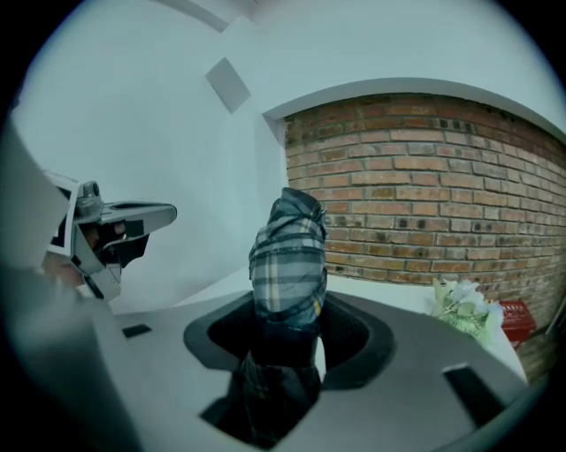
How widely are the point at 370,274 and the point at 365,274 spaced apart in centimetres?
2.5

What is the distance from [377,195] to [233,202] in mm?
622

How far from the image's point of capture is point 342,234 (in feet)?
1.878

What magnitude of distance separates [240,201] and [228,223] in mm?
117

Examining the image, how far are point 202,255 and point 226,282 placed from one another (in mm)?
155

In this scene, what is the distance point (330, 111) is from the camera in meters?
0.484

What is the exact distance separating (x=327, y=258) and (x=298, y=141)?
1.950 feet

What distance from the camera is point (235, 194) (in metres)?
0.577

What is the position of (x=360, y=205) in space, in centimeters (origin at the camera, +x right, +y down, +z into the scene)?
(31.1, -8.5, 51.2)

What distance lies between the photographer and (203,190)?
18.65 inches

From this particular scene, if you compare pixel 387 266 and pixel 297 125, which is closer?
pixel 387 266

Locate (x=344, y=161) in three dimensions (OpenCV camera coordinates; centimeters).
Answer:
(25.0, -27.5, 51.0)

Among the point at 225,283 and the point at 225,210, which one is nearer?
the point at 225,283

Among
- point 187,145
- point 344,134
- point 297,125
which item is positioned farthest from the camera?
point 297,125

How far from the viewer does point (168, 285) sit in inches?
13.77

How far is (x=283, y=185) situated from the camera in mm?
657

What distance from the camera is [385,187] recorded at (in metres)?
0.448

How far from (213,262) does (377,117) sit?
902mm

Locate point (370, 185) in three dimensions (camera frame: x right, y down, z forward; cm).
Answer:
(34.5, -16.1, 47.6)

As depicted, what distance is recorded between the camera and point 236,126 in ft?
1.674

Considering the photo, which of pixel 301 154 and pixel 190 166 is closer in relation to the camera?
pixel 190 166

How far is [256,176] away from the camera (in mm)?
506

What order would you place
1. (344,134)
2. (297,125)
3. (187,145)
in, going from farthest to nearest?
1. (297,125)
2. (344,134)
3. (187,145)
